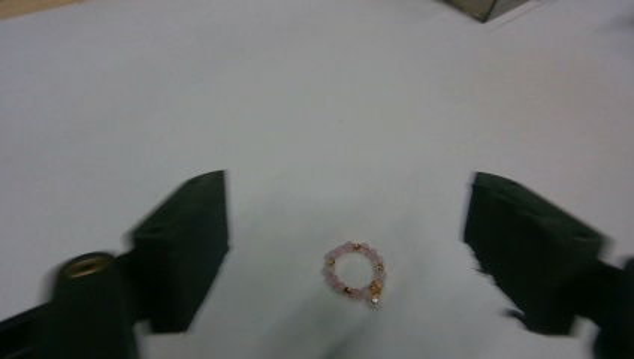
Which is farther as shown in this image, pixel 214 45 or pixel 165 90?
pixel 214 45

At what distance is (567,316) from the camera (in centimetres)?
6.8

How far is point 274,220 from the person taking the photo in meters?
0.166

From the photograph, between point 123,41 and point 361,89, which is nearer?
point 361,89

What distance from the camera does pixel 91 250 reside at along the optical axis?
15.2 cm

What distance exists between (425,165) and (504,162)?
0.051 m

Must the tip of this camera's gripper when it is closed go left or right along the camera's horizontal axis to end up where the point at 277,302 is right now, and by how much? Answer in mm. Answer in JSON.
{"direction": "left", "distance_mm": 27}

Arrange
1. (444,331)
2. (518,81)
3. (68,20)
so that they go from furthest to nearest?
(68,20), (518,81), (444,331)

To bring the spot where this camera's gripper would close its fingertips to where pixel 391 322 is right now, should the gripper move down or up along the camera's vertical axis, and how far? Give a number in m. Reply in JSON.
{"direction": "down", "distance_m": 0.054}

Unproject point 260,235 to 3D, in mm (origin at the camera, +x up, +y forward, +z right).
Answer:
(-28, 161, -28)

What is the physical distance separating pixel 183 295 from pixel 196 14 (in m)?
0.294

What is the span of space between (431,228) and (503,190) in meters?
0.087

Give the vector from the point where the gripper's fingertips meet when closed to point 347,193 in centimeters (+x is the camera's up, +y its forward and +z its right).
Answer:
(0.0, 6.5, 0.7)

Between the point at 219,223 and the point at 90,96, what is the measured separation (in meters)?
0.192

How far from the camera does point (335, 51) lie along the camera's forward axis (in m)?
0.264

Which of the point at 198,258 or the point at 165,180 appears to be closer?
the point at 198,258

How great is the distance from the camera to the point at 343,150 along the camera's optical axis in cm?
19.8

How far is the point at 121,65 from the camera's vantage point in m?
0.240

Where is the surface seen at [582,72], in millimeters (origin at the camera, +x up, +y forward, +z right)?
(88, 263, 217)

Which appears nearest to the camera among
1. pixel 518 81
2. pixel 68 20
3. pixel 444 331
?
pixel 444 331

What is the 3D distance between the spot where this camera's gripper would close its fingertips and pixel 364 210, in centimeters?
6.2

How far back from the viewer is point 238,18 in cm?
29.0

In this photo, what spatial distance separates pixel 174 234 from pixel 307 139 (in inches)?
5.64

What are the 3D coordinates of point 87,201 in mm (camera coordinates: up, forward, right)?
(-11, 168, -120)

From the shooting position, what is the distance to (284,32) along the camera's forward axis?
0.917 ft

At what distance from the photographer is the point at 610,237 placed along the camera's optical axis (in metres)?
0.169

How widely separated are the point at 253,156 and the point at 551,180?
17.7 cm
